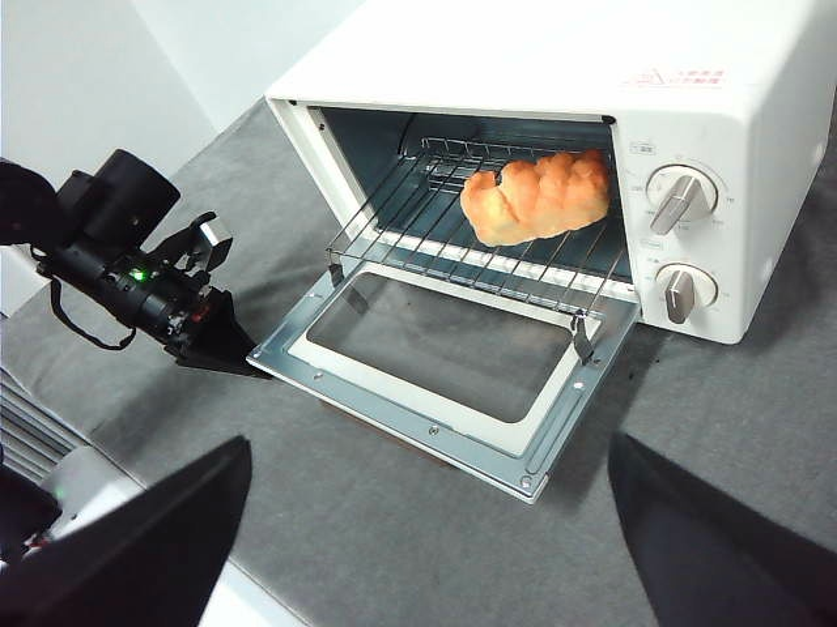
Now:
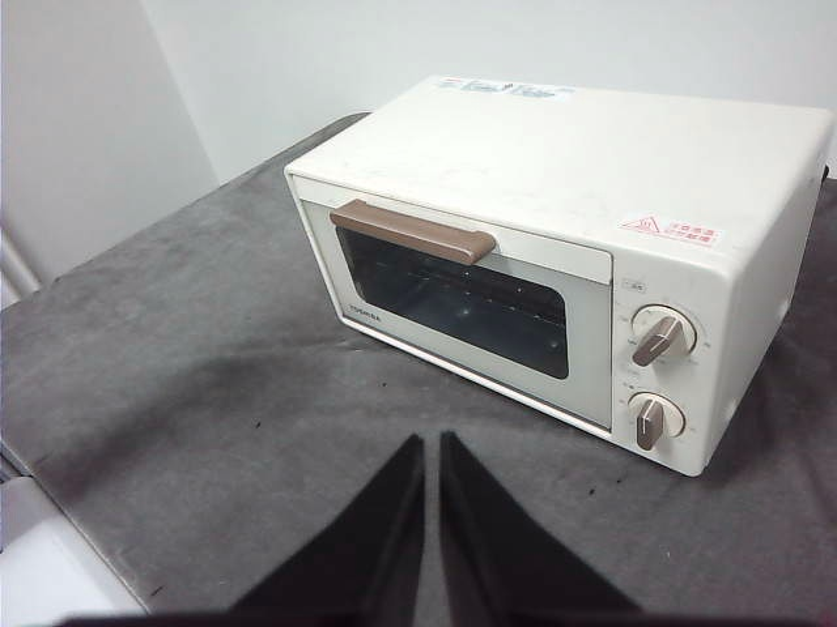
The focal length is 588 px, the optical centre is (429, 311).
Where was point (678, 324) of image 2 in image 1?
[695, 182]
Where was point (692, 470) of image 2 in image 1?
[731, 338]
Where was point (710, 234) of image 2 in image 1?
[720, 75]
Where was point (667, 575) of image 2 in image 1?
[716, 445]
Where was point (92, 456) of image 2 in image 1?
[142, 417]
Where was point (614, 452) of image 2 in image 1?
[648, 333]
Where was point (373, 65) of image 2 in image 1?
out of view
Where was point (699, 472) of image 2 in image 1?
[739, 338]
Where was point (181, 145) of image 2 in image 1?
[175, 103]
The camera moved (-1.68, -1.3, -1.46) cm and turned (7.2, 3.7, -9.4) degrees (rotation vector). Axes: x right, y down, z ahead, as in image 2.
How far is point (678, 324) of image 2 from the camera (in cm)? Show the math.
Match in image 1: (695, 182)
Lens distortion: small
Without the rotation = (695, 182) rotated by (-7.2, -3.7, 9.4) degrees = (658, 300)
Disparity in y = 300 − 324 = -24 px
Pixels from centre = 300 − 311 = -11 px
Depth = (focal length × move down − pixels from centre × move ahead) / disparity = (588 × (-1.3) − (-11) × (-1.46)) / (-24) = (-764.4 − 16.06) / (-24) = -780.46 / (-24) = 32.5 cm
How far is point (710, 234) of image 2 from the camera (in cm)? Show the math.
Match in image 1: (720, 75)
Lens distortion: small
Without the rotation = (720, 75) rotated by (-7.2, -3.7, 9.4) degrees = (691, 206)
Disparity in y = 206 − 234 = -28 px
Pixels from centre = 206 − 311 = -105 px
Depth = (focal length × move down − pixels from centre × move ahead) / disparity = (588 × (-1.3) − (-105) × (-1.46)) / (-28) = (-764.4 − 153.3) / (-28) = -917.7 / (-28) = 32.8 cm
